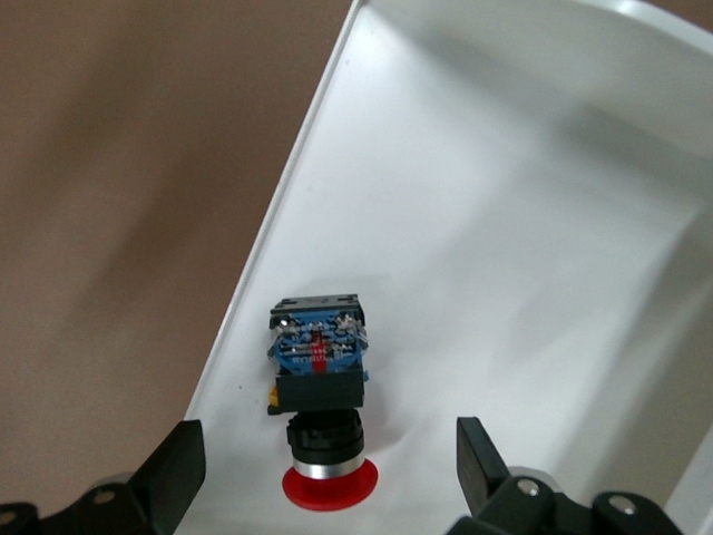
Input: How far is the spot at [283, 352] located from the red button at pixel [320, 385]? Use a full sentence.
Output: Going straight from the spot at [283, 352] to the red button at pixel [320, 385] covers 0.019m.
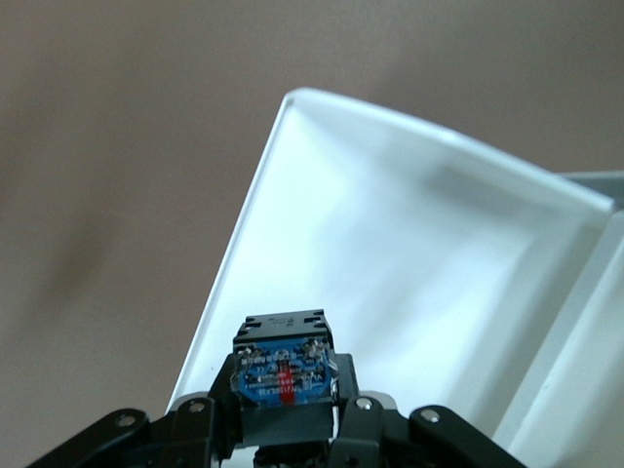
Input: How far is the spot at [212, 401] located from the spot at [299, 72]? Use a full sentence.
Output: Going straight from the spot at [212, 401] to the spot at [299, 72] covers 0.308m.
